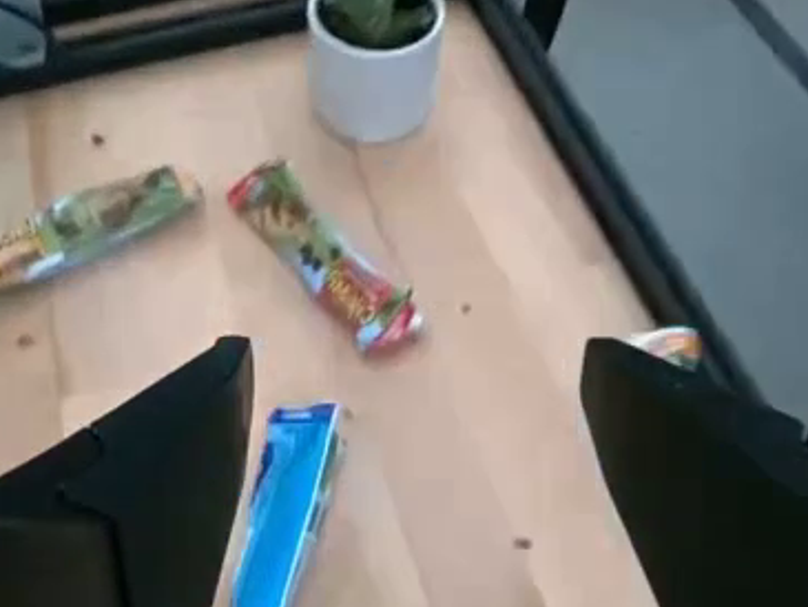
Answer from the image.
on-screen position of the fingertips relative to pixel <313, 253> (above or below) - below
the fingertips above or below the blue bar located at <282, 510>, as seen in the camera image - above
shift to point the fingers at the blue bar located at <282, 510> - left 2 in, down 6 in
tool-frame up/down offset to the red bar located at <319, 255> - down 3 in
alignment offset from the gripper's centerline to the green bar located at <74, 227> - left 6 in, down 3 in
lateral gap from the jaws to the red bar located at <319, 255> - left 1 in
